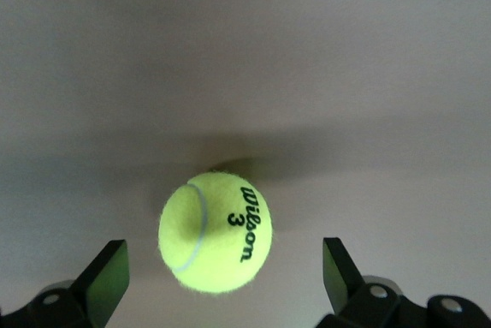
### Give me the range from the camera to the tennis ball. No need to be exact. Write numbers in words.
Seventeen centimetres

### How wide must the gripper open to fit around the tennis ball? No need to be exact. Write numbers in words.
Six centimetres

